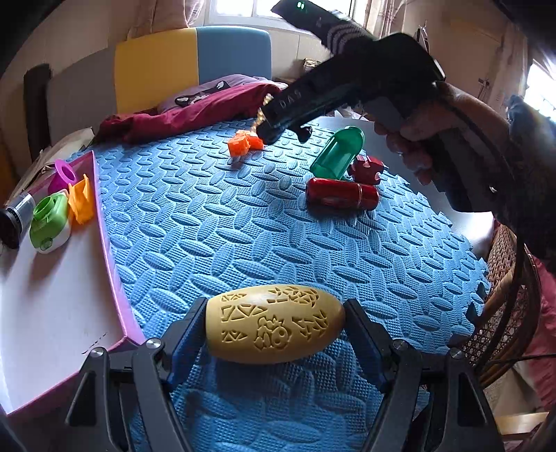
Which of these two is further from the camera: pixel (416, 344), pixel (191, 136)?
=> Probably pixel (191, 136).
Measure how far pixel (216, 156) and pixel (158, 397) are from each other.
=> That's roughly 10.2 inches.
What distance separates pixel (386, 186) from the camera?
=> Roughly 9.9 inches from the viewpoint.
Which one's nearer, pixel (158, 397) or pixel (216, 156)?
=> Pixel (158, 397) is closest.
I want the one farther from the camera, pixel (120, 105) or pixel (266, 287).
=> Pixel (120, 105) is more distant.
How far would I have to move to get from pixel (120, 105) to pixel (266, 287) in a straight line?
=> 39.0 inches
